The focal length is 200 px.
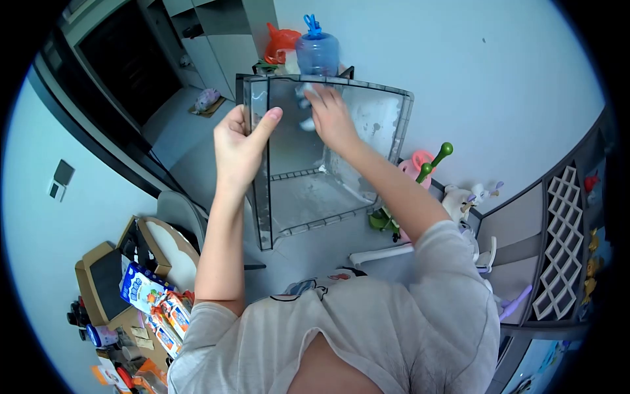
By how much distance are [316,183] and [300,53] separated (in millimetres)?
862

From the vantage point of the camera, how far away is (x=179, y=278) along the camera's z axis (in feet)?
2.12

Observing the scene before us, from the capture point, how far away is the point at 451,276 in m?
0.19

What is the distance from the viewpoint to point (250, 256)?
134.8cm

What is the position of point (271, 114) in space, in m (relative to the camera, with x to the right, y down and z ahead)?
(-0.047, -0.095, 0.220)

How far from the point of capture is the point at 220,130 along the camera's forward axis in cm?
21.5

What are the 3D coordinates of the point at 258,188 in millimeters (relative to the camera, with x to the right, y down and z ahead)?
(-76, -10, 283)

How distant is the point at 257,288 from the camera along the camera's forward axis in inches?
57.75

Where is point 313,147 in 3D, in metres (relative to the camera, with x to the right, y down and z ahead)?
(0.005, -0.144, 0.592)

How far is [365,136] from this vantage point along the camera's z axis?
0.44m

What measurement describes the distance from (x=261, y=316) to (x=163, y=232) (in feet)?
2.58

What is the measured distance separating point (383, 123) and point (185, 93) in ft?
10.29

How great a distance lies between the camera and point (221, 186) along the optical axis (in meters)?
0.24

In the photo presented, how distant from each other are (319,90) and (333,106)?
0.05 metres

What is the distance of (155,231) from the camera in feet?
2.40

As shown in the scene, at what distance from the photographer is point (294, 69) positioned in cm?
103.9
